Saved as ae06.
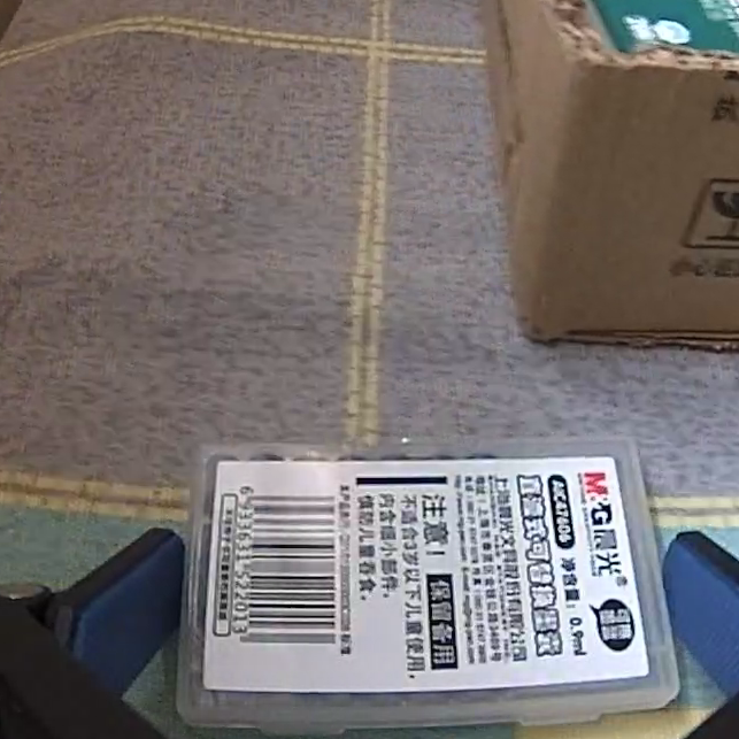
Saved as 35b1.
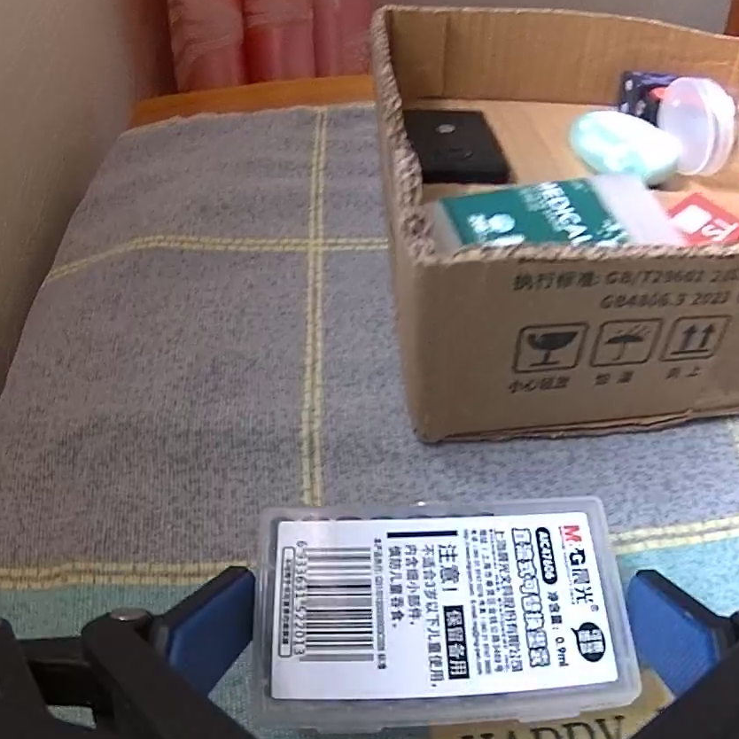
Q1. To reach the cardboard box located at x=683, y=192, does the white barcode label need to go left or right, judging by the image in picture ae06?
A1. Right

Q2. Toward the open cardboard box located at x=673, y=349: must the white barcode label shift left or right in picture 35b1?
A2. Right

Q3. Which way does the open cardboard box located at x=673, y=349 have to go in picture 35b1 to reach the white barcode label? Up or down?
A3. Down

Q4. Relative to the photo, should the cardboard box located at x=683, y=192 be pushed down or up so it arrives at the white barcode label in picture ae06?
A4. Down

